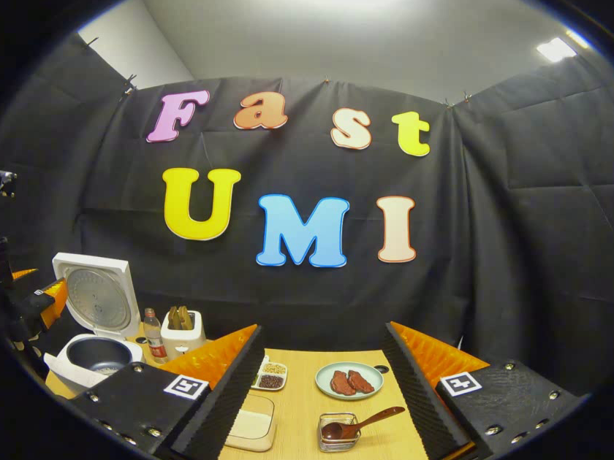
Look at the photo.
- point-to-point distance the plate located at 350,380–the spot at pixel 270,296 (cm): 45.8
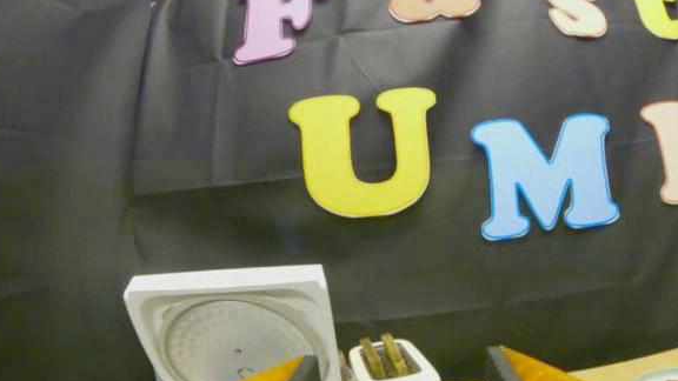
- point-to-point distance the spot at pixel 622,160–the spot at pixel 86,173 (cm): 143.4
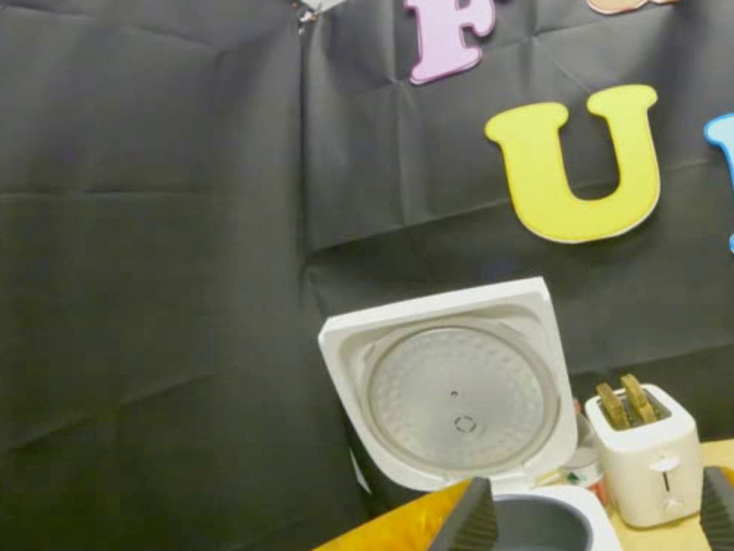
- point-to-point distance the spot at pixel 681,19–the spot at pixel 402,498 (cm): 150.0
